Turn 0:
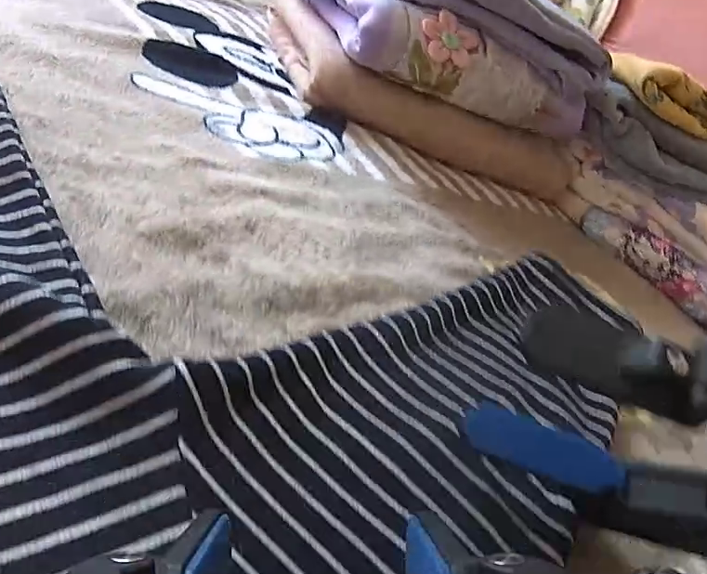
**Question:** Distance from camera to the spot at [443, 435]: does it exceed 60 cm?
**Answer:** no

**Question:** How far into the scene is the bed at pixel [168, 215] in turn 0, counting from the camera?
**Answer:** about 28.5 cm

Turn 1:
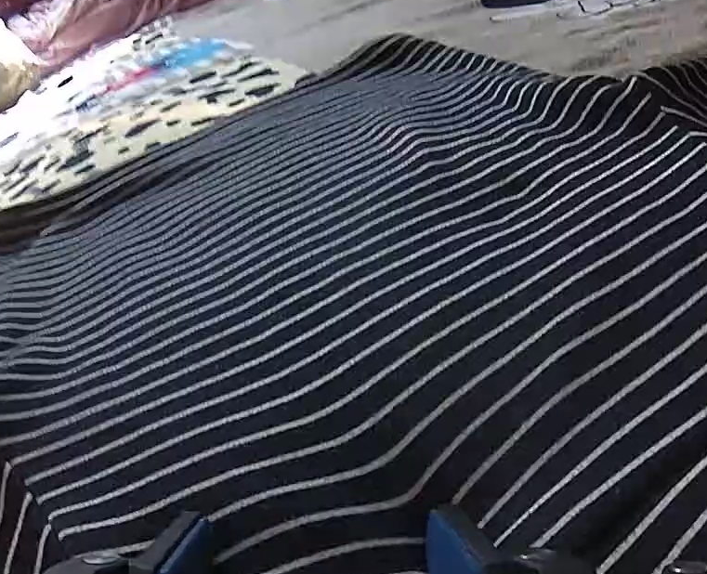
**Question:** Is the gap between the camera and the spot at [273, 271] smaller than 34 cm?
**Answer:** yes

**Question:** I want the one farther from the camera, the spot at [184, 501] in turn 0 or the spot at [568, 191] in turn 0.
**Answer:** the spot at [568, 191] in turn 0

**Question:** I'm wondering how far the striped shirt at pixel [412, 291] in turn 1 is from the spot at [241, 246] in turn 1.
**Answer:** about 8.4 cm

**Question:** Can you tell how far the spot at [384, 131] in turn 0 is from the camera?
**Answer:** about 49.5 cm

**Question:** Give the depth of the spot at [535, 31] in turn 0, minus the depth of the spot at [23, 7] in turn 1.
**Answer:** -98.6 cm

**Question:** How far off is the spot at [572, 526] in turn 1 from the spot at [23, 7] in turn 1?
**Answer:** about 174.0 cm

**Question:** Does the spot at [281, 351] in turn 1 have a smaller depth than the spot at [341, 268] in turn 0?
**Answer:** yes

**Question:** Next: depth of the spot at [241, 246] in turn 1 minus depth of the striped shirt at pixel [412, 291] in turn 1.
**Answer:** about 5.5 cm

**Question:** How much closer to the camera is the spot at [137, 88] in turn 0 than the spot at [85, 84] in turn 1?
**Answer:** 51.5 cm

